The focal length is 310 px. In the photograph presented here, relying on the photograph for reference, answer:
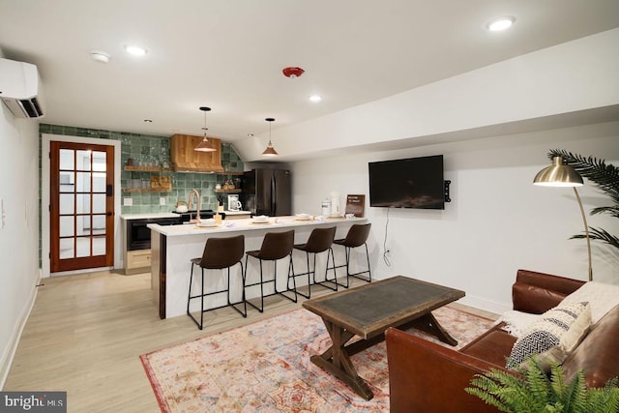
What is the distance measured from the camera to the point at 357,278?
16.2ft

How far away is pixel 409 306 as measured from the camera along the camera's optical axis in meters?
2.39

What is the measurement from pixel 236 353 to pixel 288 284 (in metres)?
1.74

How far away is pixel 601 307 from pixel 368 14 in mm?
2304

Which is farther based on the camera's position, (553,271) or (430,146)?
(430,146)

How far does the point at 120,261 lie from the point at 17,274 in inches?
103

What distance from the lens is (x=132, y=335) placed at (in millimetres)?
2984

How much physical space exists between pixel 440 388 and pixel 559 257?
8.62 ft

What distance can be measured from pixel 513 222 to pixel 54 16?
4382mm

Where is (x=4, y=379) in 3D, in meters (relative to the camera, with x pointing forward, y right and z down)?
(2.25, -2.20, 1.25)

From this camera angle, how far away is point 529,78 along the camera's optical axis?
8.64 feet

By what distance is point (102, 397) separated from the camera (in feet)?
6.87

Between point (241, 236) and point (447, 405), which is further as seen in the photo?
point (241, 236)

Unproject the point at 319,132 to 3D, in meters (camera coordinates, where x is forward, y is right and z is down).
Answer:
(4.81, 0.16, -1.13)

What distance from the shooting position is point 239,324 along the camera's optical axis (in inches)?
127

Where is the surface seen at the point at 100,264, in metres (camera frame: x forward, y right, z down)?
(5.48, -3.67, 1.02)

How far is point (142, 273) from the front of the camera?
5.28m

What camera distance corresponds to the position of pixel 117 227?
560cm

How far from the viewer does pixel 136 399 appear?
2066 millimetres

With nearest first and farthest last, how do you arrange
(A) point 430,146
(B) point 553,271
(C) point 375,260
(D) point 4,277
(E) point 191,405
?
(E) point 191,405
(D) point 4,277
(B) point 553,271
(A) point 430,146
(C) point 375,260

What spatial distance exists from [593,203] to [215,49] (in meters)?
3.67

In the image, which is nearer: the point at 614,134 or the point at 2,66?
the point at 2,66

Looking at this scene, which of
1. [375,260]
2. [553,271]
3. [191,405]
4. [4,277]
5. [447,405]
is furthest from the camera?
[375,260]
